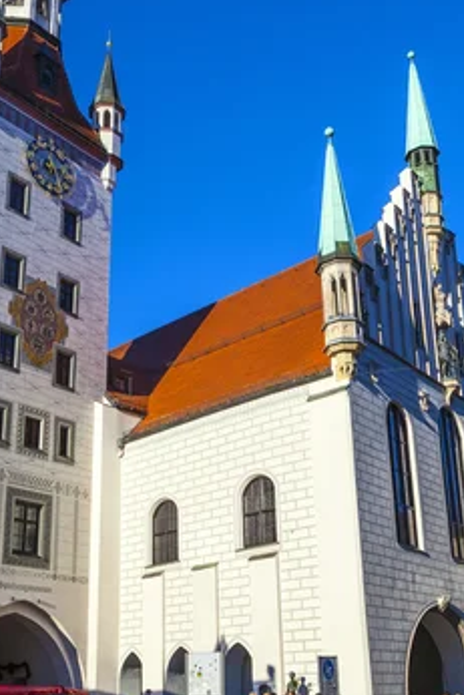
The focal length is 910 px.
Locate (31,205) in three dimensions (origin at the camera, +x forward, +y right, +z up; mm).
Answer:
(32414, -7238, 5104)

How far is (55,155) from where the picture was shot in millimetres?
33931

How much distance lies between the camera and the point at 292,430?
89.0ft

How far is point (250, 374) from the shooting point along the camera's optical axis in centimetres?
2982

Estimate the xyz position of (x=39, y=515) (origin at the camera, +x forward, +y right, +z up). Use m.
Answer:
(29.62, -6.25, -5.42)

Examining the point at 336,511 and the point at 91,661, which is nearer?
the point at 336,511

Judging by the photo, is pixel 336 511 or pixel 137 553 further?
pixel 137 553

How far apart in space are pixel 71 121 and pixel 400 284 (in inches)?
567

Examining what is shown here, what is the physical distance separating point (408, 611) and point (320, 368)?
7.18 metres

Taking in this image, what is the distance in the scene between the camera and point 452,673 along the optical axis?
95.6 ft

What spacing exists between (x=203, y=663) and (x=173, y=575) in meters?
11.0

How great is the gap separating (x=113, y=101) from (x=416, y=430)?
18.7m

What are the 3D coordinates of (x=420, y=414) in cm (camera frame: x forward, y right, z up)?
(2958, 602, -213)

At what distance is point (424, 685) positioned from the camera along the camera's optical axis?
3268 centimetres

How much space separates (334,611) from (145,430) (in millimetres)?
10394

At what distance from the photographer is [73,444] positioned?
31.6 metres

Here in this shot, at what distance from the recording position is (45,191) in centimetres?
3312

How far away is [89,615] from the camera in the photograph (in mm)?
30227

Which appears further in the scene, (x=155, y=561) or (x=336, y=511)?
(x=155, y=561)

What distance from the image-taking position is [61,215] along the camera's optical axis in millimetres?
33713

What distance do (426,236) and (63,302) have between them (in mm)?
13587
